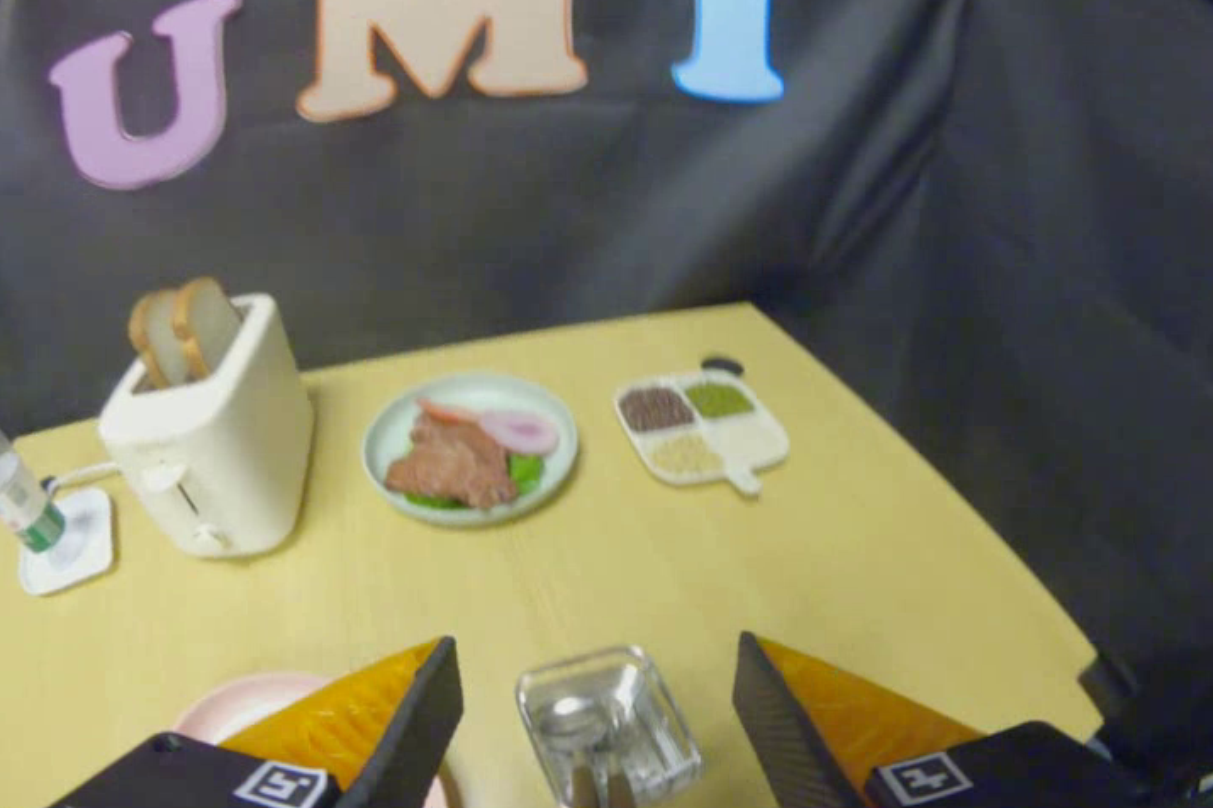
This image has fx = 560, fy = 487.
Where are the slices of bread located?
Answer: The slices of bread are in the slots of the toaster.
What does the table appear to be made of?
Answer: Light-coloured wood
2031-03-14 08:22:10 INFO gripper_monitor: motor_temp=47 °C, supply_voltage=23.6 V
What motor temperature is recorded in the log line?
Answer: 47 °C
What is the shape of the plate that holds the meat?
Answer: The plate that holds the meat is round.
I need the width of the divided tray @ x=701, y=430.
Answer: 187 millimetres.
